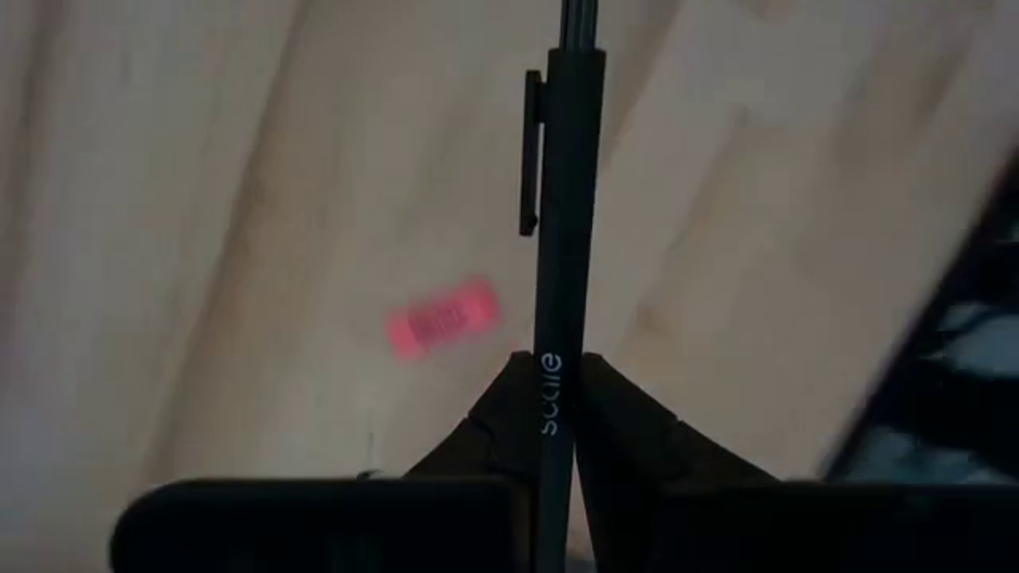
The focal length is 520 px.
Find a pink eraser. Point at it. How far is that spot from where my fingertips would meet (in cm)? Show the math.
Where the fingertips would meet: pixel (560, 381), depth ≈ 11.0 cm
Pink eraser: pixel (457, 312), depth ≈ 23.9 cm
Forward = object depth - fingertip depth = 23.9 - 11.0 = 12.9 cm
Right of the fingertips ≈ -3.6 cm
Down from the fingertips ≈ -0.9 cm
Straight-line distance = sqrt(forward^2 + right^2 + down^2) = sqrt(12.9^2 + (-3.6)^2 + (-0.9)^2) = 13.4 cm
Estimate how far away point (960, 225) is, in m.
0.268
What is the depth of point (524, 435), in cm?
7.0
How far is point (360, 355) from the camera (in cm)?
23.9
